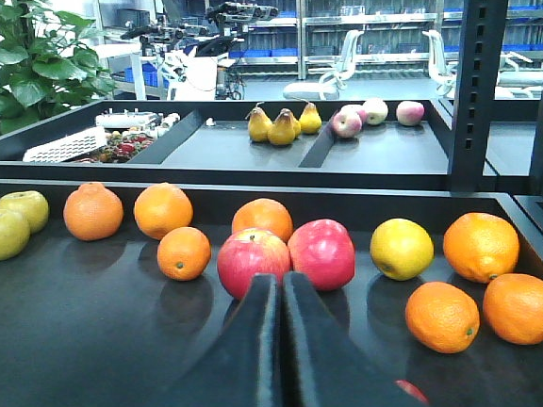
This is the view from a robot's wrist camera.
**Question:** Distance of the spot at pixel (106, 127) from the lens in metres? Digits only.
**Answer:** 1.45

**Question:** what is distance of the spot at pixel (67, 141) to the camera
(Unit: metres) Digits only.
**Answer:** 1.26

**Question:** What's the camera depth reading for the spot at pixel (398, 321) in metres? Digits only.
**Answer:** 0.56

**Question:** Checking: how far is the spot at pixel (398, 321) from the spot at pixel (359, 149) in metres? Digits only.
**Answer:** 0.72

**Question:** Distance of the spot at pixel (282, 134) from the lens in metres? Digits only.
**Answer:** 1.25

